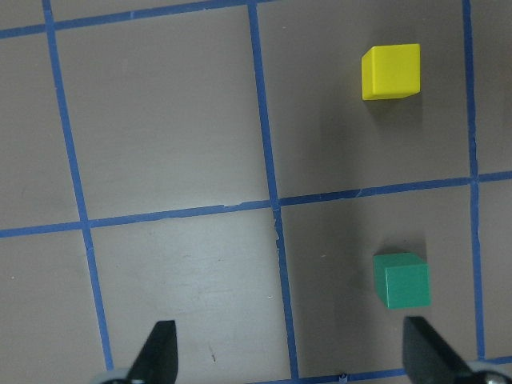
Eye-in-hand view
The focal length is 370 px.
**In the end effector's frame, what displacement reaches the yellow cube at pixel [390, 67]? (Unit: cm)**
Right 12.2 cm, up 16.1 cm, forward 24.5 cm

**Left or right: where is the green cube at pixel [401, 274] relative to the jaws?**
Right

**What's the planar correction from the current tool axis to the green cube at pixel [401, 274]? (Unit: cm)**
Right 14.5 cm, down 6.1 cm

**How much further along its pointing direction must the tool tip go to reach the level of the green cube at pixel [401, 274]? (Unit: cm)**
24.9 cm

